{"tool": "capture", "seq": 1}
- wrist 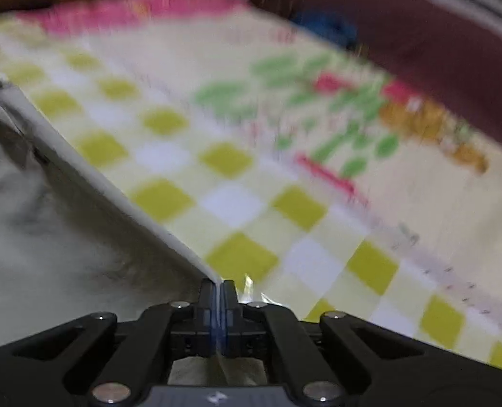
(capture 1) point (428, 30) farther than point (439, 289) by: 1.163 meters
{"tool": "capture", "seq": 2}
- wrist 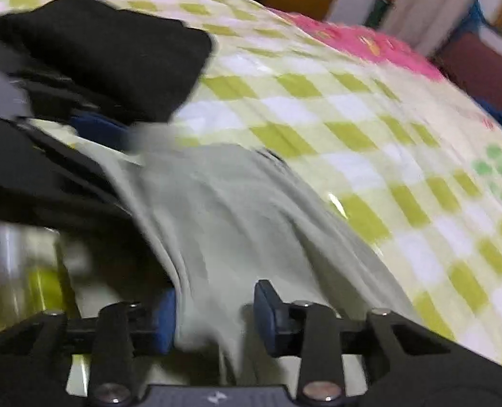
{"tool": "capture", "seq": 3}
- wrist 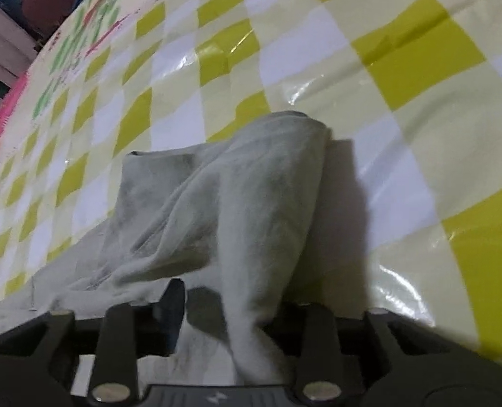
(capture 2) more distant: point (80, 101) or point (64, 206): point (80, 101)
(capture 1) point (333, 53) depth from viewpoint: 0.961 meters
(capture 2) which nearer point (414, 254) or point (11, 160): point (11, 160)
